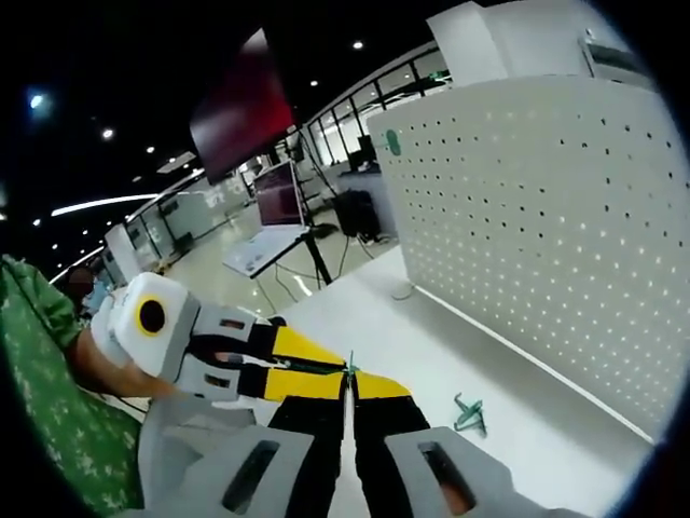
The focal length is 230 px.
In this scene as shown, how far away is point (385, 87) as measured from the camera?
333.2 cm

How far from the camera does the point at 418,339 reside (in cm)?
38.1

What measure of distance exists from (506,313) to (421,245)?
19.9 centimetres

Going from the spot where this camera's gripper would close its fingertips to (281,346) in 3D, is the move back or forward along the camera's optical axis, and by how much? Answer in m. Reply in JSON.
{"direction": "forward", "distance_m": 0.027}

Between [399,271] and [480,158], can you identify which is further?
[399,271]

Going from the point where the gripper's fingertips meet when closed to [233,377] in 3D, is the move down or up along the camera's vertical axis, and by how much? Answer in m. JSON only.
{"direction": "down", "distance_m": 0.025}

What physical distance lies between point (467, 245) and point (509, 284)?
0.09 meters

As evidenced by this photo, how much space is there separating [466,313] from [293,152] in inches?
123.66

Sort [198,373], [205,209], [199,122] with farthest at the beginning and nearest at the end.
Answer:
1. [205,209]
2. [199,122]
3. [198,373]

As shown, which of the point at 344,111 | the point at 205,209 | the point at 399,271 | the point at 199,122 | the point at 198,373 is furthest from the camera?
the point at 205,209

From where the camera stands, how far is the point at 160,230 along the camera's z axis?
4.49 meters

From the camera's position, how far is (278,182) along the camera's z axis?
74.3cm

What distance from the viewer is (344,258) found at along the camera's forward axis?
2.57m

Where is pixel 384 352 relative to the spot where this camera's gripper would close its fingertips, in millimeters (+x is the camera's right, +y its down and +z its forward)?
(52, 96, 256)

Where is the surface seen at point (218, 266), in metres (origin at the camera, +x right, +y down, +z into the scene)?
(-2.538, -0.023, 3.922)

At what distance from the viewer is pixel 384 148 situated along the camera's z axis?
1.161ft

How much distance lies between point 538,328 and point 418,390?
0.654 ft

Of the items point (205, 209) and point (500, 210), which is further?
point (205, 209)

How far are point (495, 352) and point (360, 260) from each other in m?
2.12

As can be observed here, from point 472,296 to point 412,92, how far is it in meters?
4.15

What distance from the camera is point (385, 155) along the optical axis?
362 millimetres

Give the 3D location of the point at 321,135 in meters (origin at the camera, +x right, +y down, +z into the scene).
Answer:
(-0.686, -3.355, 5.087)

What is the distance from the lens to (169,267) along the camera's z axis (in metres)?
4.84

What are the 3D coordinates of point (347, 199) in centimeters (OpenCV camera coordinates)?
(-1.3, -80.1, 260.4)

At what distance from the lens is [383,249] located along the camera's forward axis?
8.045 feet

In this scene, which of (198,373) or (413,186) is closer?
(198,373)

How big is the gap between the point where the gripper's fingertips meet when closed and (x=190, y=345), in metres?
0.14
